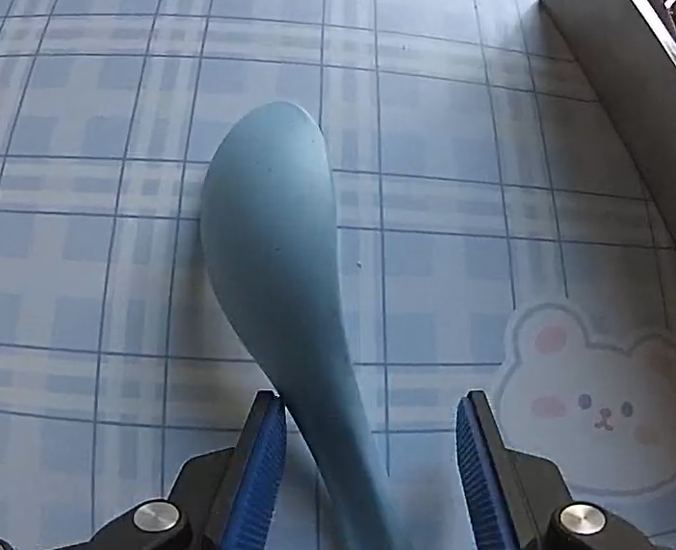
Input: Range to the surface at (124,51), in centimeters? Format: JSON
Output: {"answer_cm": 15.4}
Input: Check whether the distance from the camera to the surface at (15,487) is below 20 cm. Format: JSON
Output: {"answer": true}
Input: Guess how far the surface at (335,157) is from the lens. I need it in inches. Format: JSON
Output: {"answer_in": 6.0}
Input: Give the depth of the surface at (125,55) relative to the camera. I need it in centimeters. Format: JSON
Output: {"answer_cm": 15.4}
